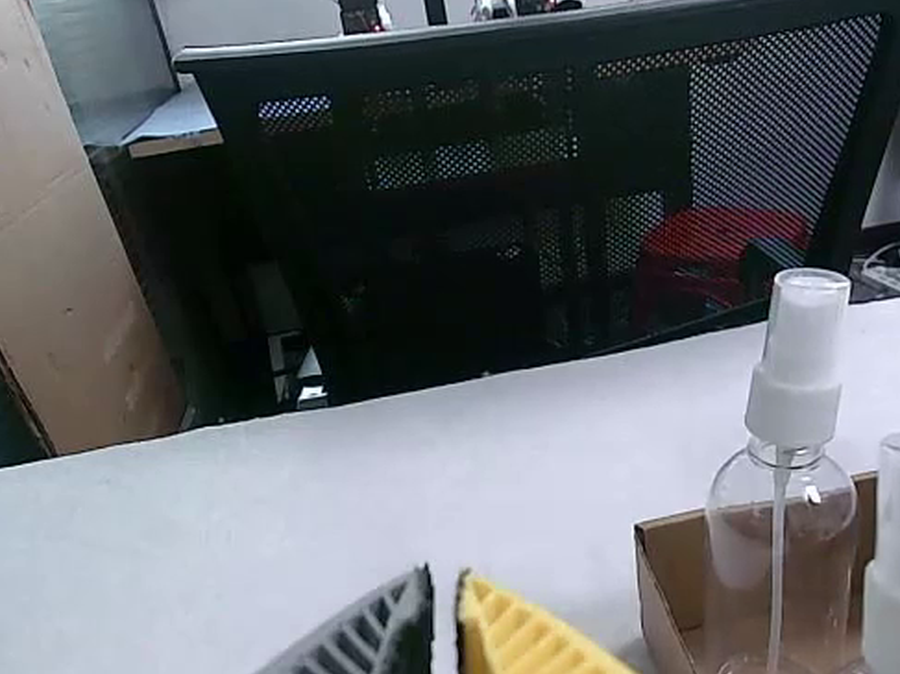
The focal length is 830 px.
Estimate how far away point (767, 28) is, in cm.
51.3
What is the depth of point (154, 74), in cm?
201.9
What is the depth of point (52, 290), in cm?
135.4
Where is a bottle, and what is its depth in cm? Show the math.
Location: (780, 512)
Edge pixels: (706, 506), (856, 509)
Size in pixels = sqrt((856 - 706)^2 + (509 - 506)^2) = 150 px
Physical size ≈ 4.2 cm
Depth = focal length * physical size / size in pixels = 830 * 4.2 / 150 = 23.2 cm
